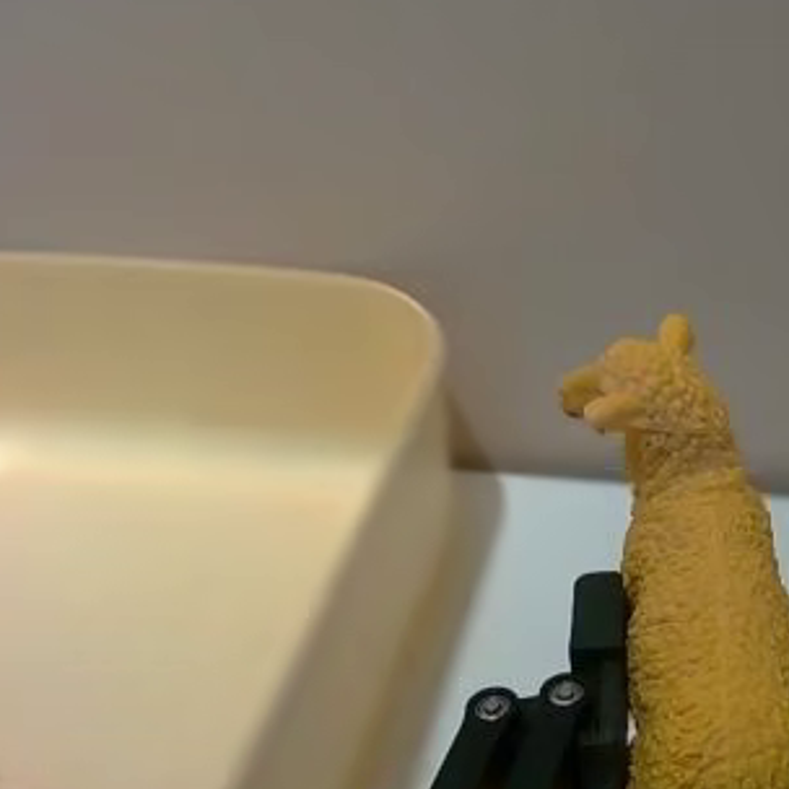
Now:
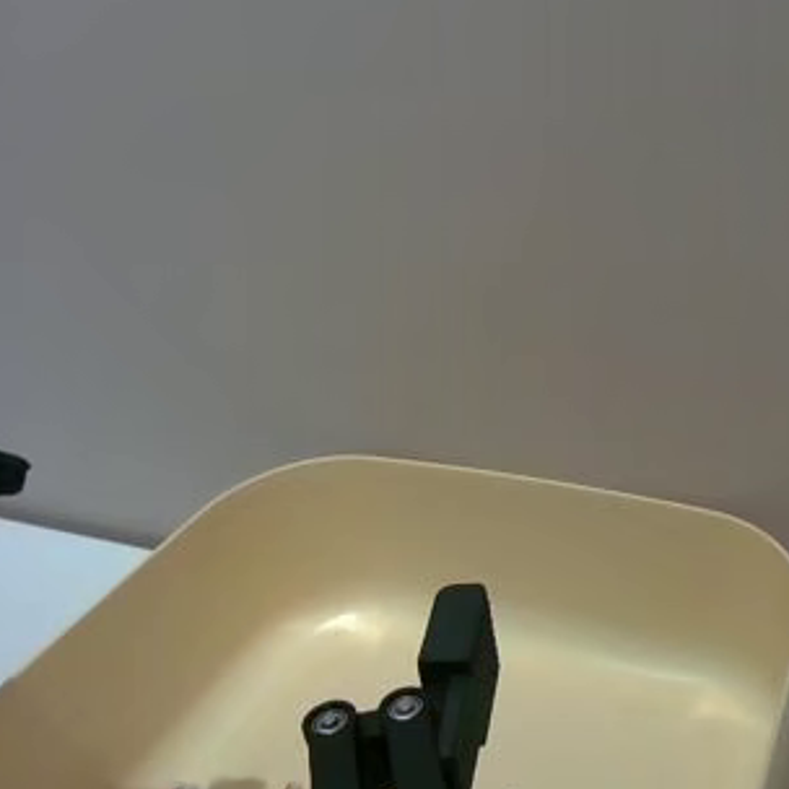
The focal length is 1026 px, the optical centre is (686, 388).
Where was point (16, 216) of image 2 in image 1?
out of view
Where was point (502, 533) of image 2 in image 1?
[109, 330]
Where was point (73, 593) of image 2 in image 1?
out of view
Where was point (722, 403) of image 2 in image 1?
[326, 139]
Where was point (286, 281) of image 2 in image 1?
out of view
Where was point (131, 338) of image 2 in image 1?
out of view
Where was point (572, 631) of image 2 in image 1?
[211, 441]
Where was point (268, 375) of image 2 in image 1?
out of view
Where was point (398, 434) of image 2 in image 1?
out of view
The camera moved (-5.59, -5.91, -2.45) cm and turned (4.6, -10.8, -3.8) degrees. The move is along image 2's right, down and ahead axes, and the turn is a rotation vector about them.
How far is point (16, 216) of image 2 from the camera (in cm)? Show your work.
In image 1: out of view, so can't triangulate
Estimated depth ≈ 40.7 cm
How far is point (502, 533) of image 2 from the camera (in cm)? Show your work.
In image 1: (109, 330)
Lens distortion: small
Corrected for the turn = (109, 330) rotated by (-4.6, 10.8, 3.8) degrees = (345, 385)
Shift in x = 345 - 502 = -157 px
Pixels from centre = 345 - 686 = -341 px
Depth = (focal length · move right - pixels from centre · move ahead) / shift = (1026 · (-5.59) - (-341) · (-2.45)) / (-157) = (-5735.34 - 835.45) / (-157) = -6570.79 / (-157) = 41.9 cm
